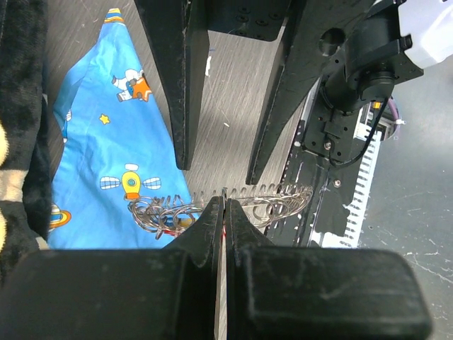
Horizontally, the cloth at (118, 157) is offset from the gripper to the left.
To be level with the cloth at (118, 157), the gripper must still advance 6 inches.
